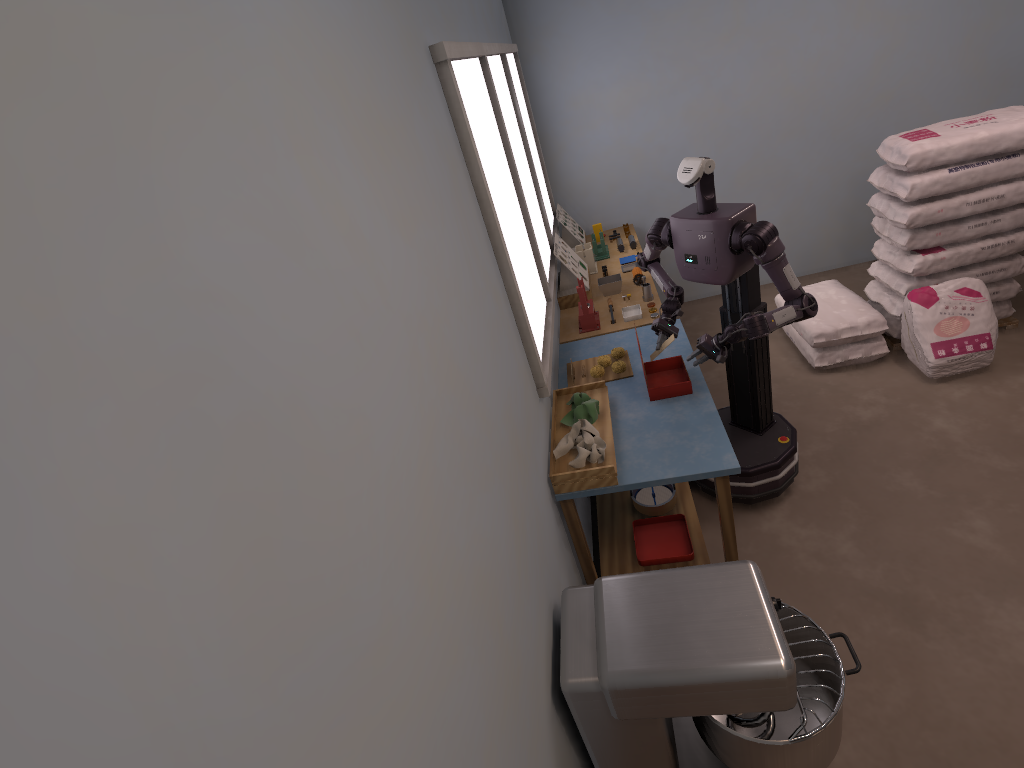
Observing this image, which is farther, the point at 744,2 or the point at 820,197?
the point at 820,197

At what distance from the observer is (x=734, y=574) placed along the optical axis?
1.437m

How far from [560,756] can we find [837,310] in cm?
304.2

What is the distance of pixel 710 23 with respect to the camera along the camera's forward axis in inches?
140.83

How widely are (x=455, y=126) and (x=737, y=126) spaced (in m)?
3.104

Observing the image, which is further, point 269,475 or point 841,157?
point 841,157

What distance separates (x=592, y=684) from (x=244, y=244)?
1.259 m

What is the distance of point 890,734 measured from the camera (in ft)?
5.609

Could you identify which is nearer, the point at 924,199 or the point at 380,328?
the point at 380,328

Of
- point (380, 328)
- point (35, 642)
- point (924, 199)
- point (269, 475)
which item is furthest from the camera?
point (924, 199)

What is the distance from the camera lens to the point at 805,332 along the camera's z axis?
3306 mm

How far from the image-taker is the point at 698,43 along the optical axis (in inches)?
143.33

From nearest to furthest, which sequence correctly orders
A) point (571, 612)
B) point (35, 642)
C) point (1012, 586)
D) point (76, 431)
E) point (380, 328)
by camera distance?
point (35, 642) < point (76, 431) < point (380, 328) < point (571, 612) < point (1012, 586)

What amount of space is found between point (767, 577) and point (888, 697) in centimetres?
56.0

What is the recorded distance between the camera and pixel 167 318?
17.96 inches

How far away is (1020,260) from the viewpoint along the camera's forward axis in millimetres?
2926

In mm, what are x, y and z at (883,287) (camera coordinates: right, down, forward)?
(2280, -592, 3321)

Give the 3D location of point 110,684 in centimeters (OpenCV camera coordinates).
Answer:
(-26.3, 19.7, 35.4)

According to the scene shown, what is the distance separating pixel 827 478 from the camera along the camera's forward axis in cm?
262.1

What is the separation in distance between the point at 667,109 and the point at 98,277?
4.186m

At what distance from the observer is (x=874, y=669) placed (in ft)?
6.152

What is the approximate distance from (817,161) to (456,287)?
3.825 m

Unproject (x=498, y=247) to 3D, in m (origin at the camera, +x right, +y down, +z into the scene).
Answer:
(-0.044, -0.446, 1.766)
